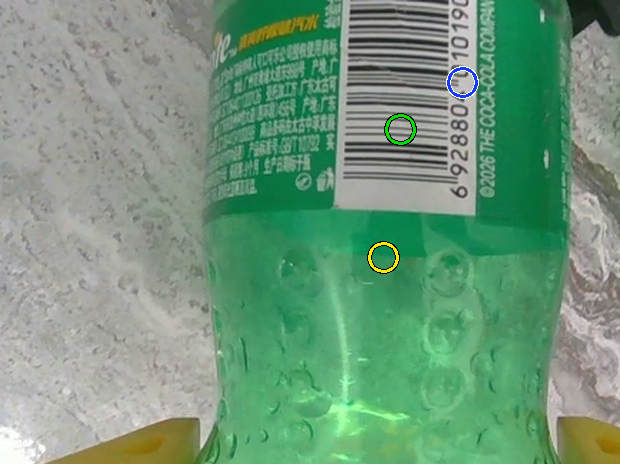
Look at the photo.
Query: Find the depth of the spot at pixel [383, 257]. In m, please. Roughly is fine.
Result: 0.07 m
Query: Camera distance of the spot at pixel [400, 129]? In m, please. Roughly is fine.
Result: 0.07 m
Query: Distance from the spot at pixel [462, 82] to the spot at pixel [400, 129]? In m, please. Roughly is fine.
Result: 0.01 m
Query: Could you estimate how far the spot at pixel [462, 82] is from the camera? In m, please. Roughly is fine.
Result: 0.07 m
